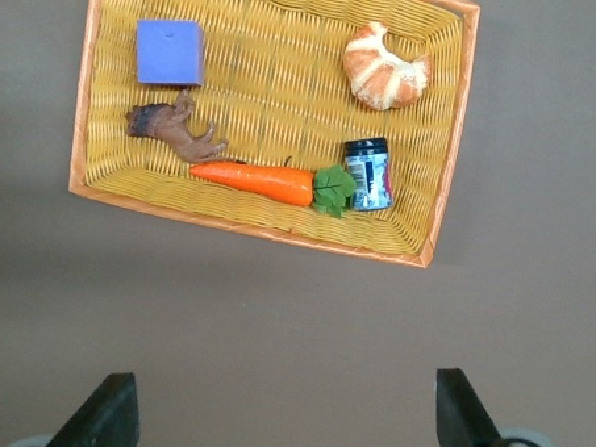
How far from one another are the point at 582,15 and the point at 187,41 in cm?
45.8

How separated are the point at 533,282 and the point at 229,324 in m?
0.378

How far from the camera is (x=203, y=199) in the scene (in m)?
0.568

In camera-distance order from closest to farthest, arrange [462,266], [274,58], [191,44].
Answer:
[191,44], [274,58], [462,266]

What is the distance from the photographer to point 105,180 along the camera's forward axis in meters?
0.554

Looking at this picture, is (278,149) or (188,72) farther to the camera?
(278,149)

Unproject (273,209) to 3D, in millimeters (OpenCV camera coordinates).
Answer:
(-28, -16, 578)

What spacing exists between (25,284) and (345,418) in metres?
0.418

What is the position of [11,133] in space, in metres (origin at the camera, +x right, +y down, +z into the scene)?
(-0.327, -0.104, 0.589)

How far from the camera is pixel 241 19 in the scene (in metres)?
0.568

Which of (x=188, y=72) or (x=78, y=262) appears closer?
(x=188, y=72)

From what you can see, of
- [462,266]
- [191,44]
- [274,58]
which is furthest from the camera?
[462,266]

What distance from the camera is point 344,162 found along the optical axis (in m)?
0.598

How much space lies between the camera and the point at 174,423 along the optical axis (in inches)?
25.34

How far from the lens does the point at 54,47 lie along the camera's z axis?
1.884 ft

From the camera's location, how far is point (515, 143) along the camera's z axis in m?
0.596

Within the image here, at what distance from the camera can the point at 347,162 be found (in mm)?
568

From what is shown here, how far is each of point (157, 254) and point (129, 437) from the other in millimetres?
478

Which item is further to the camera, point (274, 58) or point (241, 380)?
point (241, 380)

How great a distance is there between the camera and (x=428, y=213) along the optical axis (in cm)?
56.4

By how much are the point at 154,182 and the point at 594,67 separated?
53.4 centimetres

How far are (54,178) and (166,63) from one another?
0.659 feet

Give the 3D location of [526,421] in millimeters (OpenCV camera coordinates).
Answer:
(294, 254, 652)
